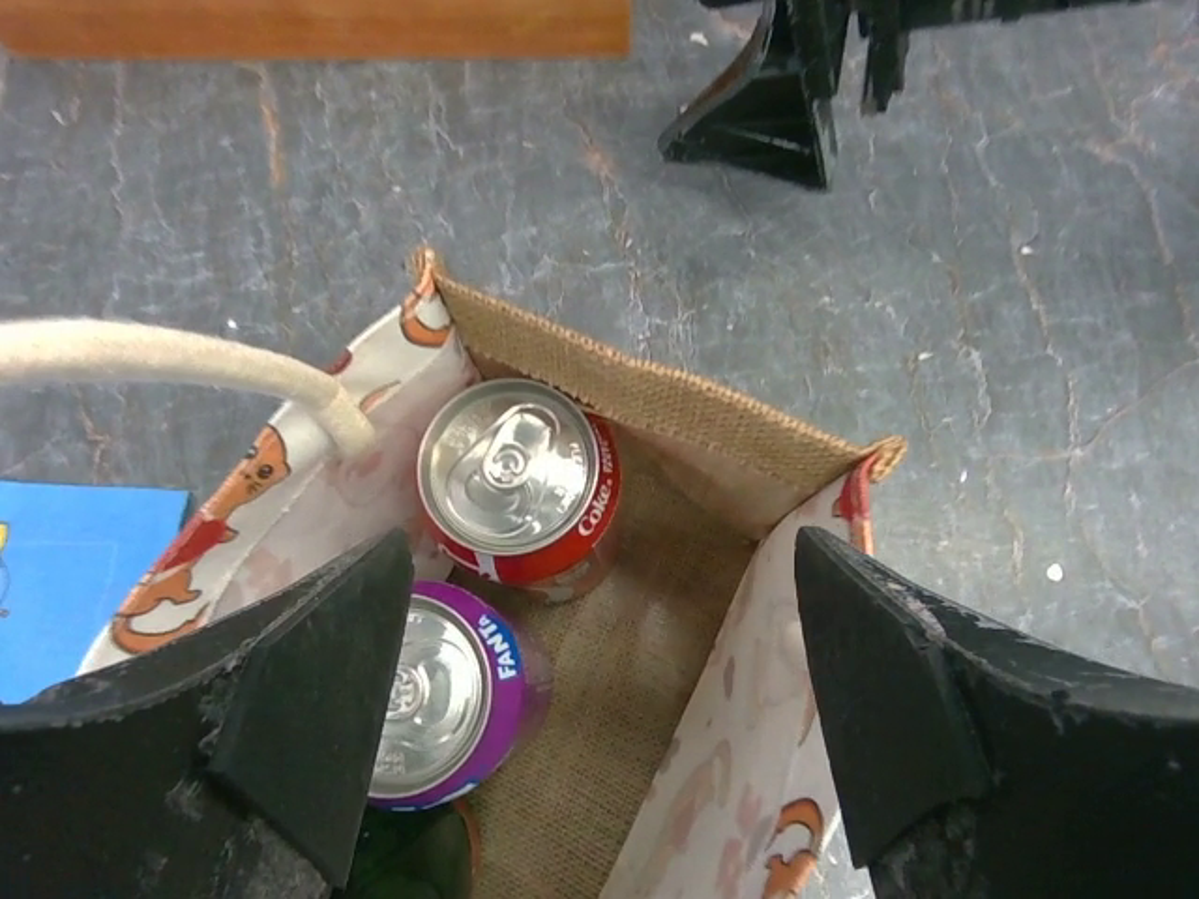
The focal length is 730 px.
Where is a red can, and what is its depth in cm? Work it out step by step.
Location: (518, 469)
Opposite edges: (421, 447), (615, 518)
Size in pixels = sqrt((615 - 421)^2 + (518 - 447)^2) = 207 px
True size: about 6.2 cm
Depth = focal length * true size / size in pixels = 730 * 6.2 / 207 = 21.9 cm
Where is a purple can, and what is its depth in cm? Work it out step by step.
Location: (469, 701)
Opposite edges: (447, 801), (489, 607)
Size in pixels = sqrt((489 - 447)^2 + (801 - 607)^2) = 198 px
True size: about 5.4 cm
Depth = focal length * true size / size in pixels = 730 * 5.4 / 198 = 19.9 cm
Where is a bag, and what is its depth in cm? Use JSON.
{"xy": [671, 778], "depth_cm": 27.6}
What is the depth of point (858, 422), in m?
0.335
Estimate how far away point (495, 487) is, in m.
0.213
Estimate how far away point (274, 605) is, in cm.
10.4
